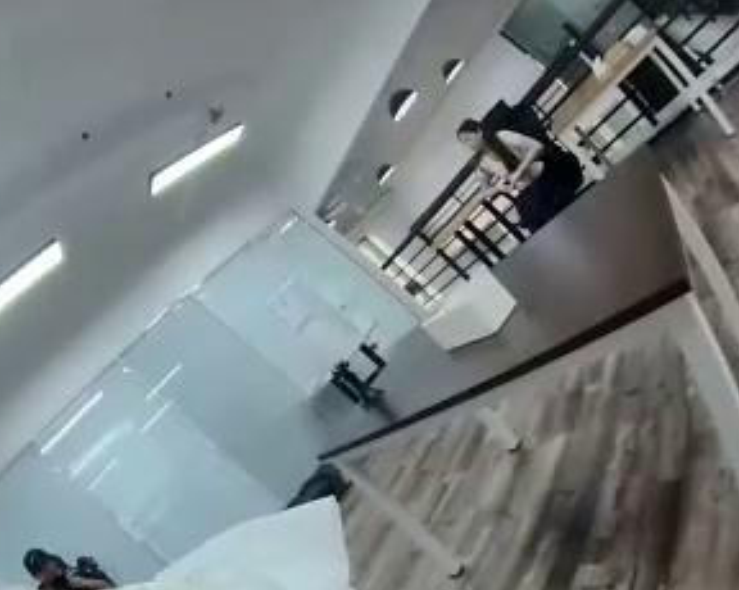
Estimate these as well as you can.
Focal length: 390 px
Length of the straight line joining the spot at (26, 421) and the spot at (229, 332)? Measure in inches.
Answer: 85.4 inches
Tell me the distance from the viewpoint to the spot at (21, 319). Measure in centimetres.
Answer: 267.8 centimetres
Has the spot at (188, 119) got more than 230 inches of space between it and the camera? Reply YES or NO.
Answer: NO
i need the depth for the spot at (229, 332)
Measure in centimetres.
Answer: 381.8 centimetres
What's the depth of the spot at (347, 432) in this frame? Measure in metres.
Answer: 1.317 metres
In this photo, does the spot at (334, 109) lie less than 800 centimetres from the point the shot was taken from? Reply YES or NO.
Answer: YES
